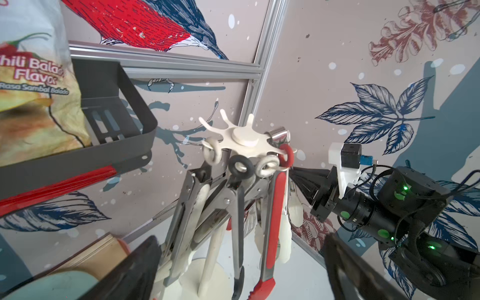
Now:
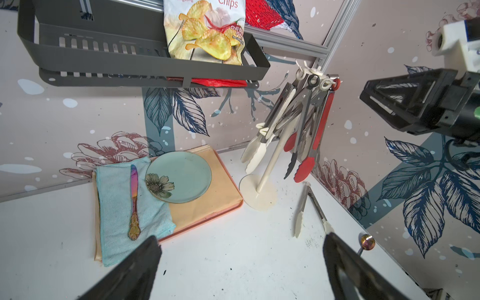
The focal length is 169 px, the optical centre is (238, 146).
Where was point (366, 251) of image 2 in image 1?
out of view
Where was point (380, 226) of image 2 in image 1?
hidden
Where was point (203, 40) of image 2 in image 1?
out of view
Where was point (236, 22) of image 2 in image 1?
[15, 46]
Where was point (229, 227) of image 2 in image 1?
out of view
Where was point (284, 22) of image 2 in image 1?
[192, 37]
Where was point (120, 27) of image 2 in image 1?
out of view
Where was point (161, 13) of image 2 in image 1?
out of view
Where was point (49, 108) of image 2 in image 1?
out of view
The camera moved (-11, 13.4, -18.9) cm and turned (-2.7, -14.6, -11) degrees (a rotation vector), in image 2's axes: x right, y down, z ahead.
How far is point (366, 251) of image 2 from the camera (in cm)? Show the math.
Same point in image 1: out of view, so can't triangulate
Depth by eye ≈ 54.8 cm
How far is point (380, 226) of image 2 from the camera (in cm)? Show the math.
Same point in image 1: hidden, so can't triangulate
Depth by eye ≈ 63.8 cm
